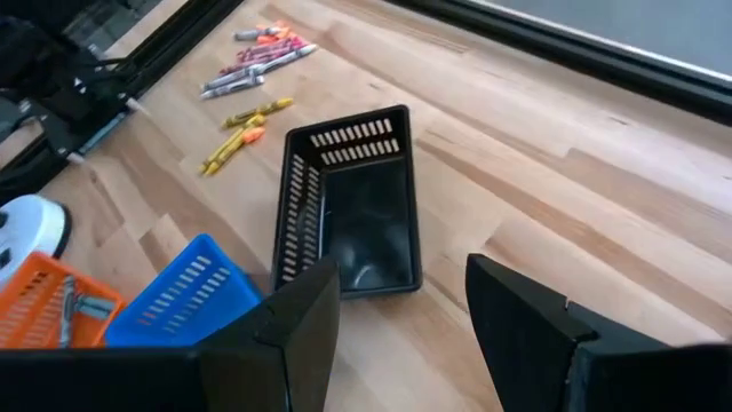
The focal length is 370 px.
Name the horizontal direction in the image that the orange basket @ (31, 296) should be moved to align with the gripper.
Answer: right
Should the blue basket @ (201, 293) be slid right or left to be centred horizontally, assuming the camera doesn't move?
Answer: right
Is the black basket @ (347, 216) offset to the right relative to the end effector? Answer yes or no.
Answer: no
Quick check: if the gripper pushes 40cm straight ahead, do the fingertips stop short of the black basket @ (347, 216)? Answer yes or no.
Answer: no
Would 10cm of travel straight ahead put the fingertips further forward than the blue basket @ (201, 293)? Answer yes or no.
Answer: no
